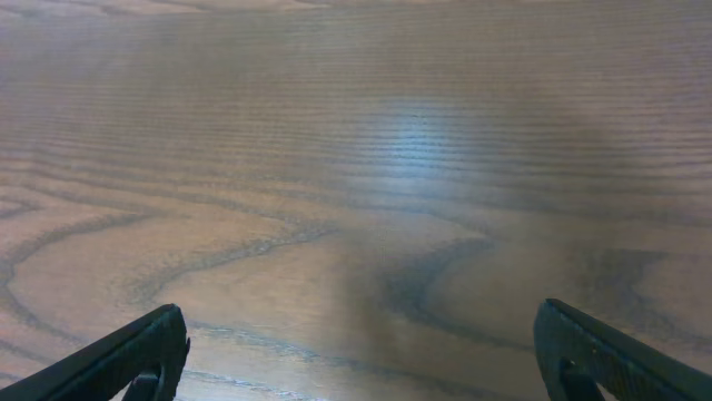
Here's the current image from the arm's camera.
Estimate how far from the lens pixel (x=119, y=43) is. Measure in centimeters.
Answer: The range from the camera to pixel (x=119, y=43) is 29.0 centimetres.
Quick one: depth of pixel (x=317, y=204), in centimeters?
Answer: Pixel (x=317, y=204) appears at a camera distance of 20.4 centimetres.
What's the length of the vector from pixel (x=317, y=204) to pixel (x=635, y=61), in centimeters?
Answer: Going straight from pixel (x=317, y=204) to pixel (x=635, y=61) covers 21.1 centimetres.
